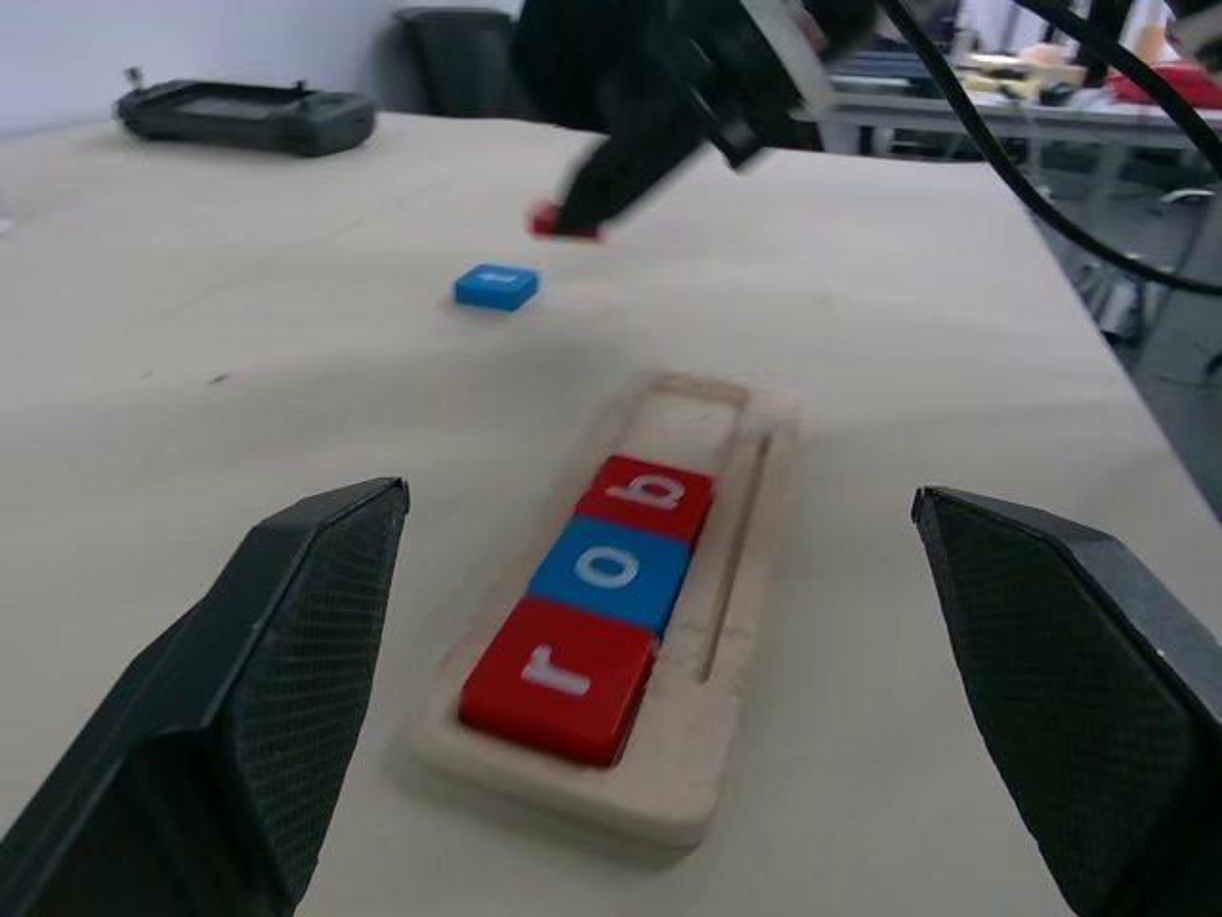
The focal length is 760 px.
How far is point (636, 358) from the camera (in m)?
0.321
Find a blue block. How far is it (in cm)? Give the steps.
Pixel: (499, 287)
Opposite edges: (453, 287), (539, 287)
Size in the image = 539 - 453 = 86 px
Actual size: about 4.1 cm
Depth = focal length * actual size / size in the image = 760 * 4.1 / 86 = 36.2 cm
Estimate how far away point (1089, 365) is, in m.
0.342
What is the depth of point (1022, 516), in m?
0.083
